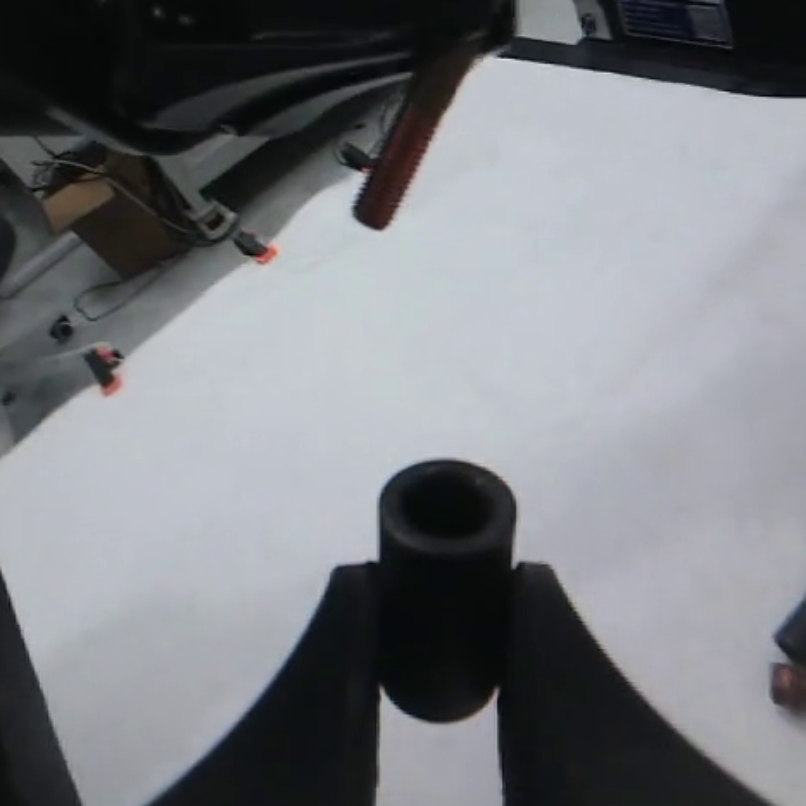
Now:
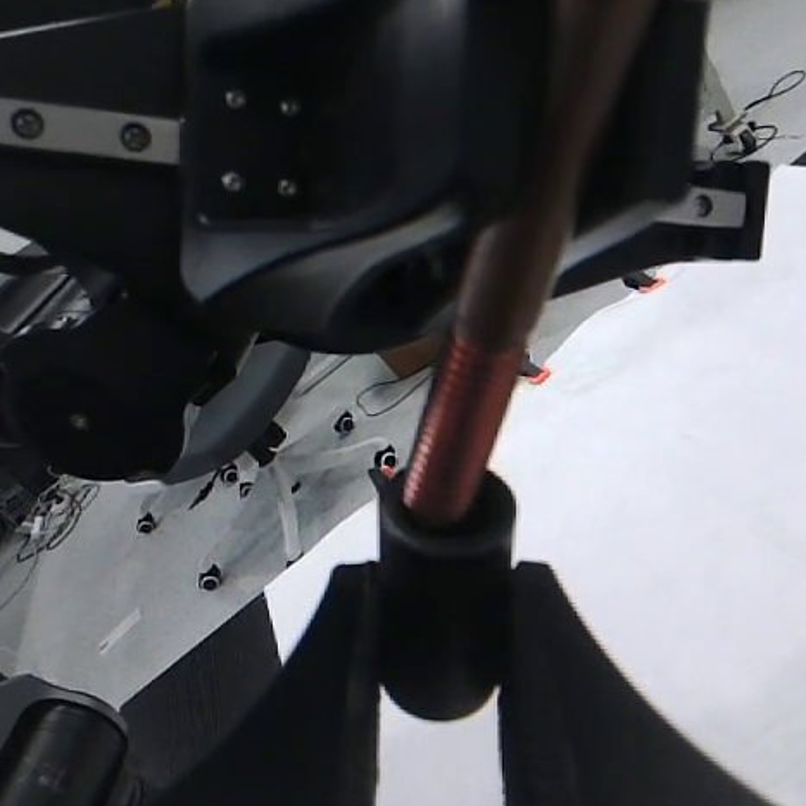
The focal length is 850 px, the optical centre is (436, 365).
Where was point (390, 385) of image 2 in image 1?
[113, 287]
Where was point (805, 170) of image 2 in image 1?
[508, 62]
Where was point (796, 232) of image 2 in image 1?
[501, 116]
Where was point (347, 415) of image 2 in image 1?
[64, 319]
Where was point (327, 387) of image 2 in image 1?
[38, 290]
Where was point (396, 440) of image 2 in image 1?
[121, 344]
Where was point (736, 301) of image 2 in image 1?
[448, 180]
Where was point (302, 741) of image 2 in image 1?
on the gripper
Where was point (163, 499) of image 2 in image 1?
out of view
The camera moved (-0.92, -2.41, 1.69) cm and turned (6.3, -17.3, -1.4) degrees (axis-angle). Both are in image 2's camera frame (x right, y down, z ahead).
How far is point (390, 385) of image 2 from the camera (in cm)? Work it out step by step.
In image 1: (113, 287)
Lens distortion: small
With the camera's turn undone = (113, 287) rotated by (-6.3, 17.3, 1.4) degrees = (386, 379)
Disparity in y = 379 - 385 = -6 px, too small to triangulate
Estimated depth ≈ 291.8 cm
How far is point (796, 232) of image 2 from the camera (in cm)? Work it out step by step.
In image 1: (501, 116)
Lens distortion: small
With the camera's turn undone = (501, 116) rotated by (-6.3, 17.3, 1.4) degrees = (774, 206)
Disparity in y = 206 - 232 = -26 px
Pixels from centre = 206 - 365 = -159 px
Depth = (focal length × move down - pixels from centre × move ahead) / disparity = (850 × (-2.41) - (-159) × 1.69) / (-26) = (-2048.5 - (-268.71)) / (-26) = -1779.79 / (-26) = 68.5 cm
